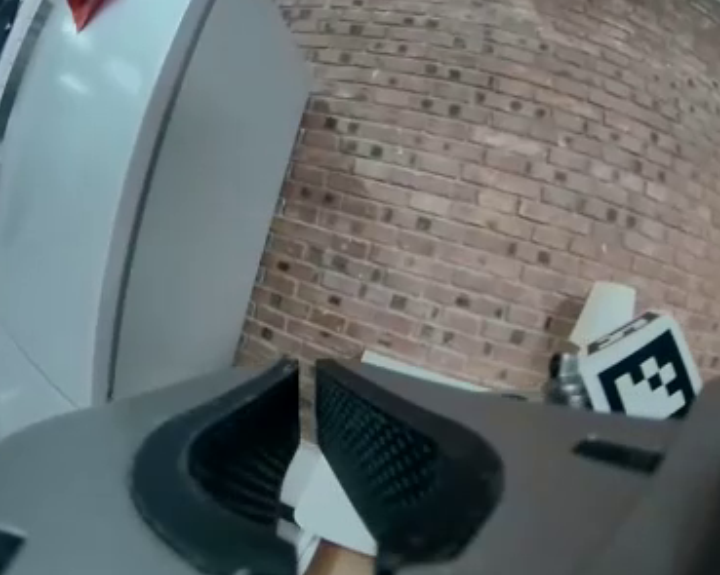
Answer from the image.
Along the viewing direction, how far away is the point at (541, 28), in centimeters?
Close to 66.9 centimeters.
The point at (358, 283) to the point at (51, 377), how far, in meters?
About 0.758 meters, straight-line.
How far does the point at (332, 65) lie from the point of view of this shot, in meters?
I'd estimate 0.767 meters.
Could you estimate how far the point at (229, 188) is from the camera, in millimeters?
I'd estimate 535 millimeters.
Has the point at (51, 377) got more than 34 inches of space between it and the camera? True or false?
false
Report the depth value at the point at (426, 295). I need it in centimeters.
86.3 centimeters.
